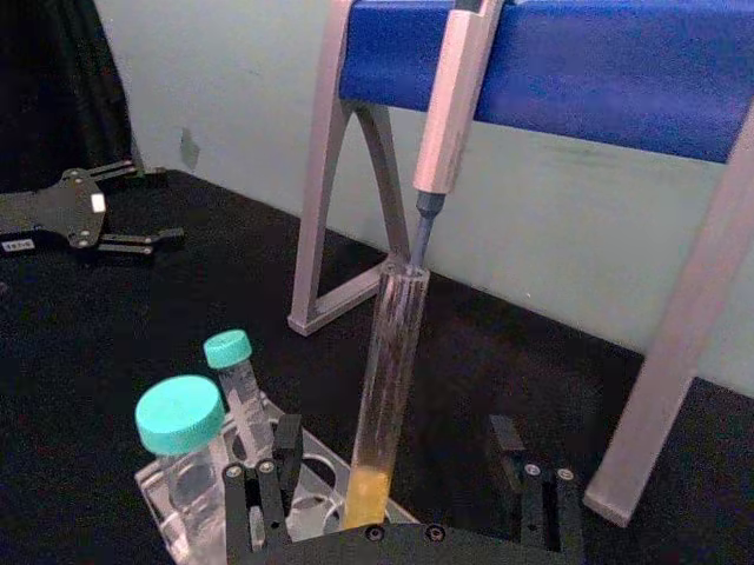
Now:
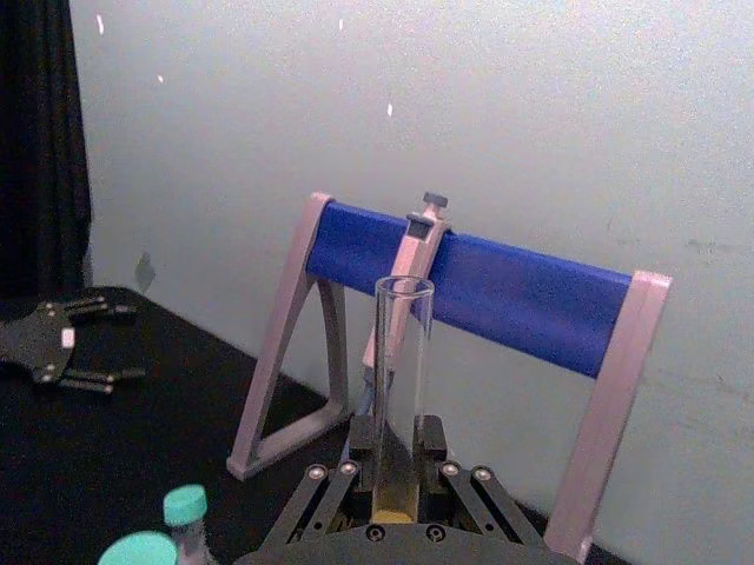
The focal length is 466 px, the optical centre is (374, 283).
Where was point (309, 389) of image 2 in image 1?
[366, 244]
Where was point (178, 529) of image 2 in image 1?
[224, 372]
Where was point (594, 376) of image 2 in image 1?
[720, 160]
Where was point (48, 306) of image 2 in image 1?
[74, 174]
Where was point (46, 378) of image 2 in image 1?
[83, 243]
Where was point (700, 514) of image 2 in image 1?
out of view
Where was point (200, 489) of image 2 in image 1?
[242, 331]
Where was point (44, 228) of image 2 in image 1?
[83, 117]
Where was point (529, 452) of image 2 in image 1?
[617, 285]
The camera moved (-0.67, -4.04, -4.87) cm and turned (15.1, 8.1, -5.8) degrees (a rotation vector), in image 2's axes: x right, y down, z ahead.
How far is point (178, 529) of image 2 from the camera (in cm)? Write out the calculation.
In image 1: (224, 372)
Lens distortion: small
With the camera's turn undone = (224, 372) rotated by (-15.1, -8.1, 5.8) degrees = (113, 497)
Shift in x = 113 - 178 = -65 px
Pixels from centre = 113 - 374 = -261 px
Depth = (focal length * move right - pixels from centre * move ahead) / shift = (466 * (-0.67) - (-261) * (-4.87)) / (-65) = (-312.22 - 1271.07) / (-65) = -1583.29 / (-65) = 24.4 cm
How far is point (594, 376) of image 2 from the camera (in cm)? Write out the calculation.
In image 1: (720, 160)
Lens distortion: small
With the camera's turn undone = (720, 160) rotated by (-15.1, -8.1, 5.8) degrees = (624, 319)
Shift in y = 319 - 376 = -57 px
Pixels from centre = 319 - 283 = 36 px
Depth = (focal length * move down - pixels from centre * move ahead) / shift = (466 * (-4.04) - 36 * (-4.87)) / (-57) = (-1882.64 - (-175.32)) / (-57) = -1707.32 / (-57) = 30.0 cm
